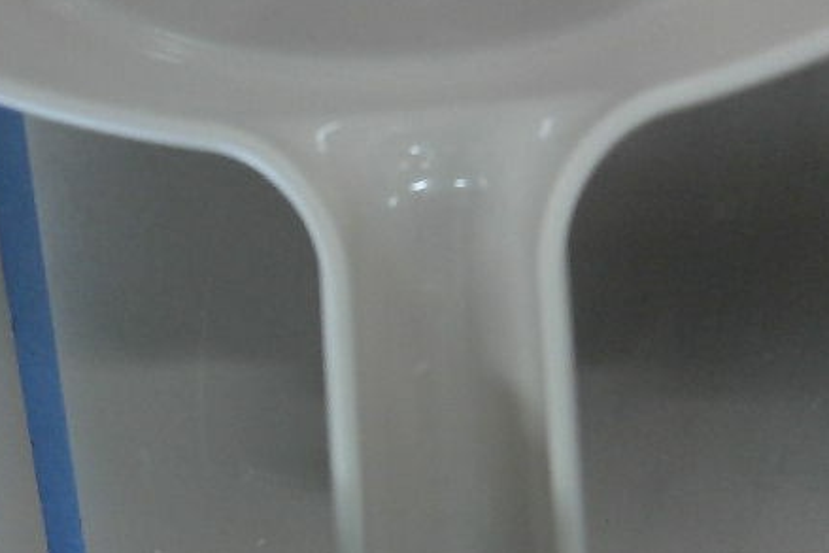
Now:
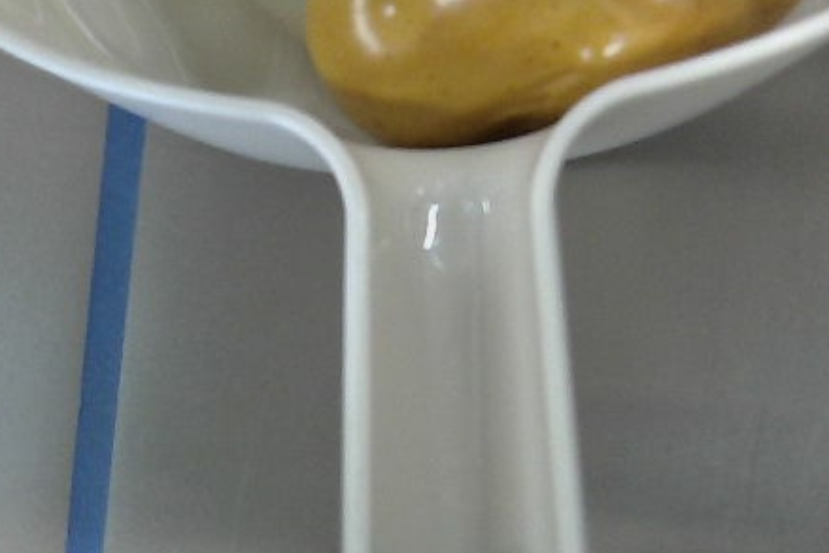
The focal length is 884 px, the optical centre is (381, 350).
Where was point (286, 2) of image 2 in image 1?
out of view
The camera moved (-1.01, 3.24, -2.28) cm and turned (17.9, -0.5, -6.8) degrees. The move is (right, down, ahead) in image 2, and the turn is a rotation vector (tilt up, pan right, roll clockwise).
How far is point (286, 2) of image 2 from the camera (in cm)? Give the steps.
Match in image 1: out of view, so can't triangulate
Depth by eye ≈ 18.8 cm
